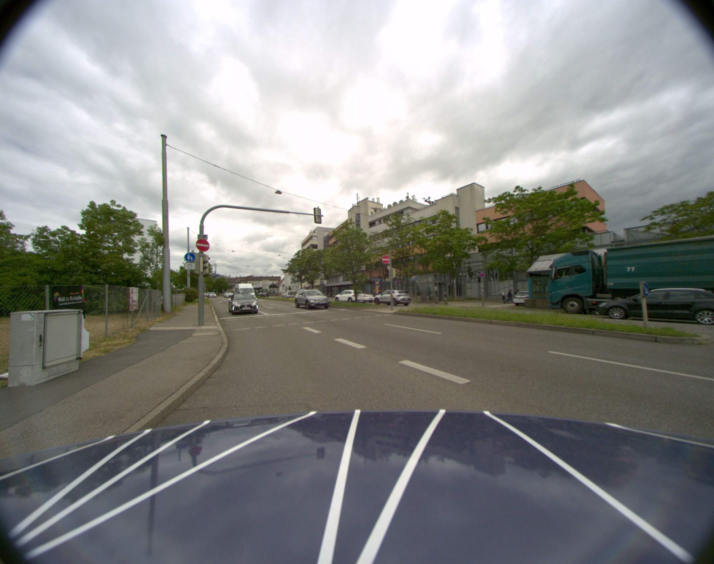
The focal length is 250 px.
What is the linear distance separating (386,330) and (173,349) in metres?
6.76

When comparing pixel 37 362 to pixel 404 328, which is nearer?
pixel 37 362

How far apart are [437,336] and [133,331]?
11.3 meters

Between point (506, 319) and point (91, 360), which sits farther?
point (506, 319)

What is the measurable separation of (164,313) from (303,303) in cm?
943

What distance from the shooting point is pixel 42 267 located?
1211 cm

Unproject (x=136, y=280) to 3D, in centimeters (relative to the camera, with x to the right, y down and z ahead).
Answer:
(-1290, -25, 1457)

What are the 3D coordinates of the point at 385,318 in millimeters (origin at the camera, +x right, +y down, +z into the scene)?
(1478, 1826, 13661)

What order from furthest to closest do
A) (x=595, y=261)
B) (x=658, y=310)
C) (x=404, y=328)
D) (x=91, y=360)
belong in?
(x=595, y=261)
(x=658, y=310)
(x=404, y=328)
(x=91, y=360)

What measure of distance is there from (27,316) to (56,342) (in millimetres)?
12603

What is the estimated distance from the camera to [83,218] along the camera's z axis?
14.5m

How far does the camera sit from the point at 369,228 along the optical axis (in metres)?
66.7

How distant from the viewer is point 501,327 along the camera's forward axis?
9.38 meters

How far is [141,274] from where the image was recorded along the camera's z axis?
14597mm

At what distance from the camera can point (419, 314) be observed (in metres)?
13.4

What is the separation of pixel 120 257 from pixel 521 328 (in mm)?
22171

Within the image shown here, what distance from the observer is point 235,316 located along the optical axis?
1667 centimetres

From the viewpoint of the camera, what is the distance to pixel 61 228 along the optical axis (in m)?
13.1

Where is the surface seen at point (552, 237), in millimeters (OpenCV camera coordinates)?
(19932, -4845, 25798)

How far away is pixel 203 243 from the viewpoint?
36.9 feet

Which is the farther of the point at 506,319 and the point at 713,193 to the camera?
the point at 713,193

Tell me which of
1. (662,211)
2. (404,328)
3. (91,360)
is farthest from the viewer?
(662,211)

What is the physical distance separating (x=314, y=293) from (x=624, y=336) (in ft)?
61.6
